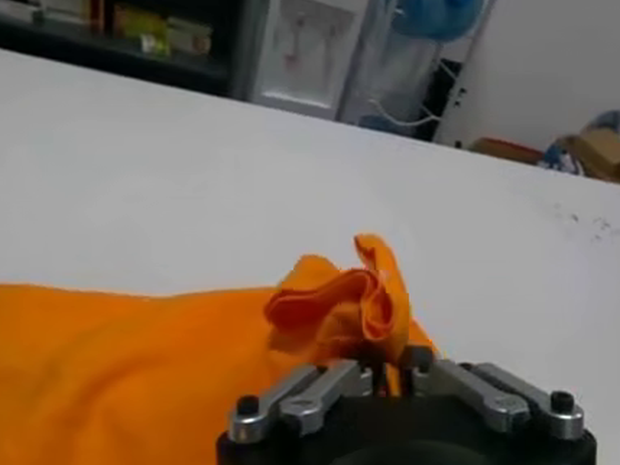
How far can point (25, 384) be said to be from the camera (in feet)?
0.797

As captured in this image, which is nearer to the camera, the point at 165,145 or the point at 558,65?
the point at 165,145

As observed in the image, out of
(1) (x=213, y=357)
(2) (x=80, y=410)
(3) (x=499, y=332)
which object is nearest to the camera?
(2) (x=80, y=410)

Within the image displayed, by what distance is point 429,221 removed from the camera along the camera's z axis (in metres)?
0.501

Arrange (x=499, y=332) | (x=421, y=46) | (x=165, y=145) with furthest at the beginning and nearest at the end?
1. (x=421, y=46)
2. (x=165, y=145)
3. (x=499, y=332)

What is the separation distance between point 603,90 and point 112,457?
2.601 m

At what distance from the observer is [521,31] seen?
6.471 ft

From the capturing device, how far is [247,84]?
169.3 cm

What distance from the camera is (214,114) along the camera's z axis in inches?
22.69

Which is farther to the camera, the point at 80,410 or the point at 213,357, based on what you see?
the point at 213,357

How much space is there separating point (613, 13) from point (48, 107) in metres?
2.336

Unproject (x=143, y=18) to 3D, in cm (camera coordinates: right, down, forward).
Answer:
(-55.8, -72.8, 169.3)

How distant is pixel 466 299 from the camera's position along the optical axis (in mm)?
404

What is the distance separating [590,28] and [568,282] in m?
2.054

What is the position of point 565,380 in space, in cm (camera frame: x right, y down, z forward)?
(20.1, 11.6, 34.9)

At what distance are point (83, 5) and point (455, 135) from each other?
1.572 metres

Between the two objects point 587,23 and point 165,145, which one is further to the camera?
point 587,23

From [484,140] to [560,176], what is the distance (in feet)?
5.330

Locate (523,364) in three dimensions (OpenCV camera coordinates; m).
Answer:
(0.168, 0.104, 0.353)

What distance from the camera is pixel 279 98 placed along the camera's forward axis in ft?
5.373

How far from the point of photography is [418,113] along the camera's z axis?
2.075 metres

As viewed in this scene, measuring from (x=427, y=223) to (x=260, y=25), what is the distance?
4.196 ft

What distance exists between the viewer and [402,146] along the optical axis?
2.141 feet
